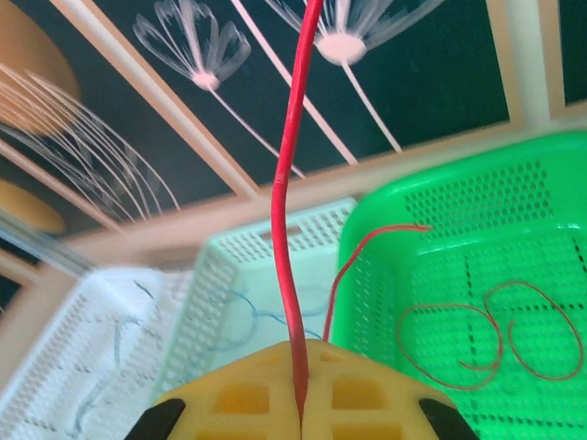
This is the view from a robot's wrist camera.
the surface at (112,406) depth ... 56.9 cm
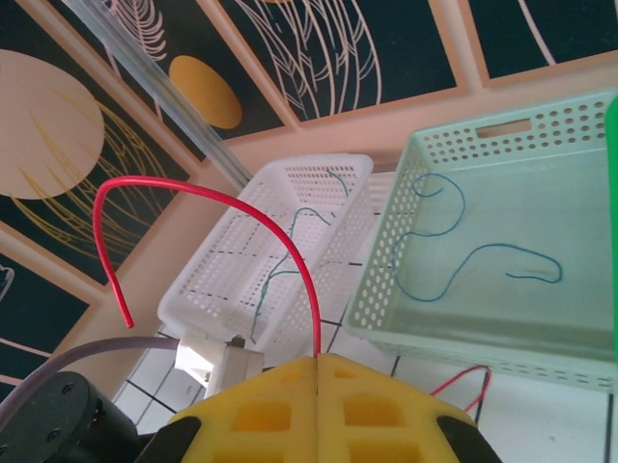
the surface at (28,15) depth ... 65.4 cm
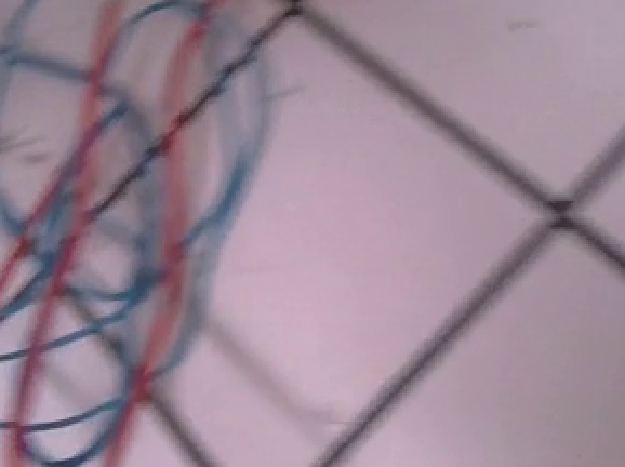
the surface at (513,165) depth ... 19.9 cm
